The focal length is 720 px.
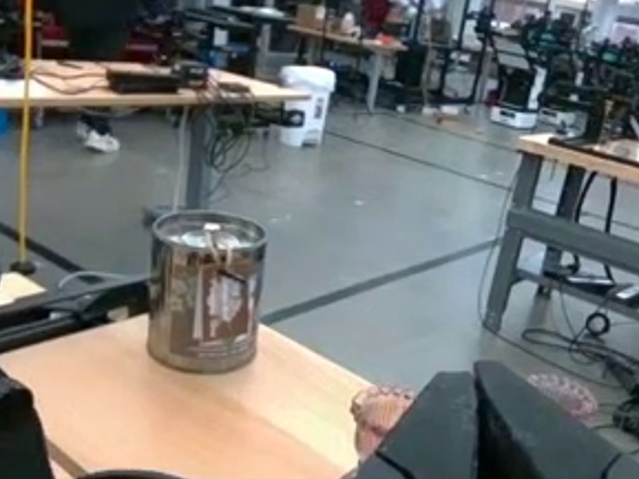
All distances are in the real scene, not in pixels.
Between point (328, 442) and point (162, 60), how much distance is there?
3149mm

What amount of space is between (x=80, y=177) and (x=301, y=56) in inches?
97.25

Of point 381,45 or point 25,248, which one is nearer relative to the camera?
point 25,248

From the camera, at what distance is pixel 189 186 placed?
3386 mm

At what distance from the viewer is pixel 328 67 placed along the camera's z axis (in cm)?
603.4

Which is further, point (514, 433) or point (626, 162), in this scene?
point (626, 162)

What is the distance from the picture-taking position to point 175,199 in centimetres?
395.0

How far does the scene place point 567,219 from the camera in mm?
2959

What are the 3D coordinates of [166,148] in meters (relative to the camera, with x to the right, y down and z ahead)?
(-1.007, -0.605, 4.973)

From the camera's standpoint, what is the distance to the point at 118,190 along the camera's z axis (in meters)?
4.030

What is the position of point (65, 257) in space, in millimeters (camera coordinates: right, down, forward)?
(-1060, 79, 3138)

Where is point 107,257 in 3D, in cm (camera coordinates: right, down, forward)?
(-90.3, 8.1, 319.3)

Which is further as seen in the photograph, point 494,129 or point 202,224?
point 494,129

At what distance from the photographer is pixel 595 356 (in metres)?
2.835

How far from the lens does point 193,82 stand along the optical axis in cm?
299.2

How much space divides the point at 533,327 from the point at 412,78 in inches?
124.23

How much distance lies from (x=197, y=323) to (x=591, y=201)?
3.171 meters

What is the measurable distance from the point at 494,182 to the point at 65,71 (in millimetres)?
3222

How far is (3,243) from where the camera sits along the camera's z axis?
10.444ft

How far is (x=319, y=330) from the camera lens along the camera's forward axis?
2.805 meters

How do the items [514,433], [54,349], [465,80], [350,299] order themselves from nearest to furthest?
[514,433]
[54,349]
[350,299]
[465,80]

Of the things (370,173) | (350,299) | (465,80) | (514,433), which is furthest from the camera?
(465,80)

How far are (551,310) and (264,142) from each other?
2805mm
